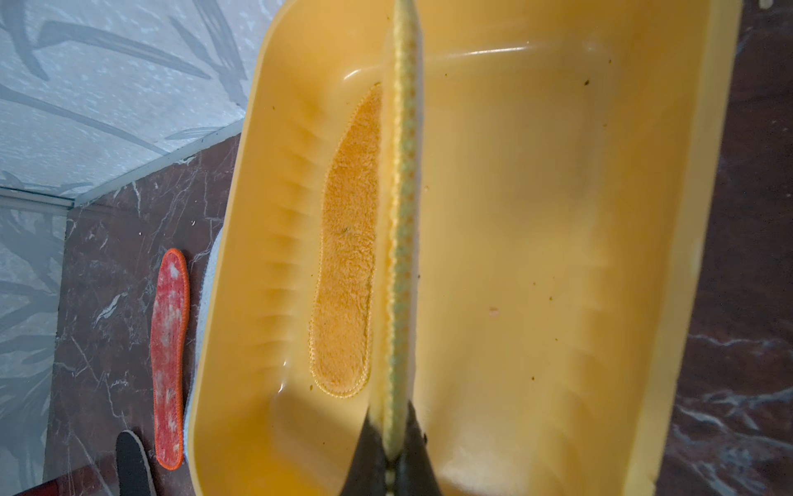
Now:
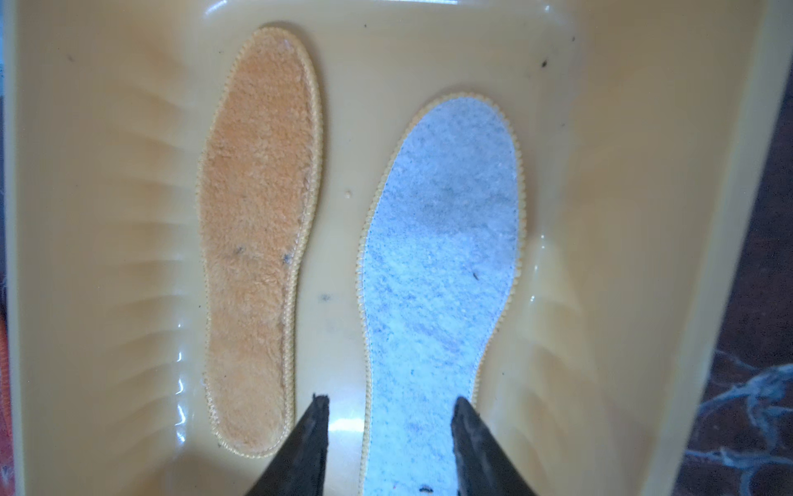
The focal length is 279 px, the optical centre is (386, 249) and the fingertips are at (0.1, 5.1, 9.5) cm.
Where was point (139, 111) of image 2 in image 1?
[298, 139]
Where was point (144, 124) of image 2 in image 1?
[299, 148]
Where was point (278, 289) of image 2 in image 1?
[370, 257]
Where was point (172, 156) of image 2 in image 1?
[310, 169]
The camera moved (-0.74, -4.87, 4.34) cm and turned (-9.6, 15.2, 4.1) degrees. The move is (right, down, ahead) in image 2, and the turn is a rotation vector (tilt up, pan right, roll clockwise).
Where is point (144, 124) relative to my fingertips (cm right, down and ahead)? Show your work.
Match in image 1: (299, 148)
Lens distortion: small, but non-square pixels can throw off triangulation
Estimated depth ~ 15.1 cm
Right of the camera ~ -13.1 cm
Down from the camera ~ -6.3 cm
From the fingertips = (right, down, depth) - fingertips = (-13.1, -6.3, 15.1) - (0.1, 5.1, 9.5) = (-13.2, -11.4, 5.6) cm
Between the fingers? no
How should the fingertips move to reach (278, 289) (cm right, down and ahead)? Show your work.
Match in image 1: (370, 257)
Lens distortion: small
Corrected for the turn = (370, 257) rotated by (9.6, -15.2, -4.1) degrees = (291, 213)
Parallax in y = 213 - 289 = -76 px
Pixels from centre = 213 - 249 = -36 px
Depth = (focal length * move down - pixels from centre * move ahead) / parallax = (279 * (-4.87) - (-36) * 4.34) / (-76) = (-1358.73 - (-156.24)) / (-76) = -1202.49 / (-76) = 15.8 cm
Right of the camera ~ -6.1 cm
Down from the camera ~ 2.1 cm
From the fingertips = (right, down, depth) - fingertips = (-6.1, 2.1, 15.8) - (0.1, 5.1, 9.5) = (-6.2, -3.0, 6.3) cm
Between the fingers? no
